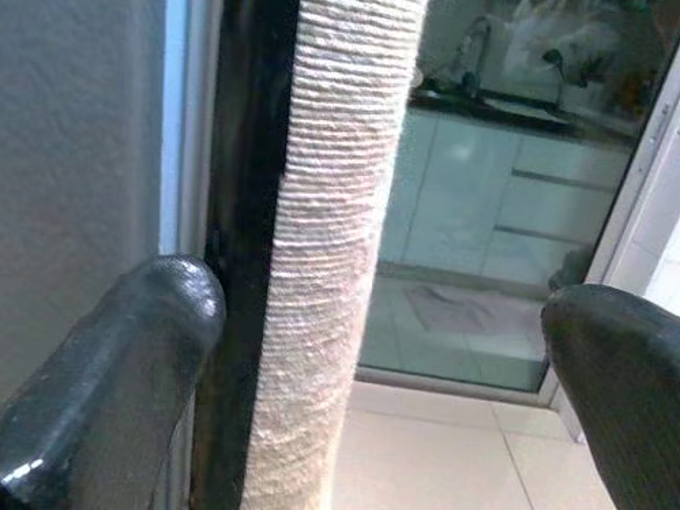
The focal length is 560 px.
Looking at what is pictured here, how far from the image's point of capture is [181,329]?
0.295 ft

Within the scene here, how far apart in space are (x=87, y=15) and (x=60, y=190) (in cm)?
2.7

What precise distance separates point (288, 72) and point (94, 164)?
3.4 centimetres

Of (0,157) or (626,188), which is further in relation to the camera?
(626,188)

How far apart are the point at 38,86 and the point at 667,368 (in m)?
0.096

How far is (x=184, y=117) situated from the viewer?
0.081 metres

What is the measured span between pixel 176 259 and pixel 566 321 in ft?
0.223

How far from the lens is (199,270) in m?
0.096

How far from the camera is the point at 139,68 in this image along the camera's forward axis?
0.082 m

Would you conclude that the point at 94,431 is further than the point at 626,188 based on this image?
No

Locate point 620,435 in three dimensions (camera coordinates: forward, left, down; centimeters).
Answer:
(7.8, -3.9, 2.5)

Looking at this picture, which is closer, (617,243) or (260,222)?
(260,222)

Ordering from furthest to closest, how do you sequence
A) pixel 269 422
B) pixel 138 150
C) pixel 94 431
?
pixel 269 422, pixel 138 150, pixel 94 431

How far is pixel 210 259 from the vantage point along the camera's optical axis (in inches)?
3.95

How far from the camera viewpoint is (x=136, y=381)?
0.073 m

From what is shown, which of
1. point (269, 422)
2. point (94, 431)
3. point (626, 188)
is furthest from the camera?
point (626, 188)

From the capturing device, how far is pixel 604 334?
84 millimetres

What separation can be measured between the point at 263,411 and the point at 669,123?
1.234 m

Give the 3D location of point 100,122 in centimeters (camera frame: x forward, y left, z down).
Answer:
(8.5, 3.7, -2.0)

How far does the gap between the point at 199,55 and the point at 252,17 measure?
0.037 ft

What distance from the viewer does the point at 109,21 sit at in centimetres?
8.2

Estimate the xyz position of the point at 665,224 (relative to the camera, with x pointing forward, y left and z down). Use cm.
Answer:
(111.9, -65.5, -6.1)

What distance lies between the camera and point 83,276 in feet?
0.302
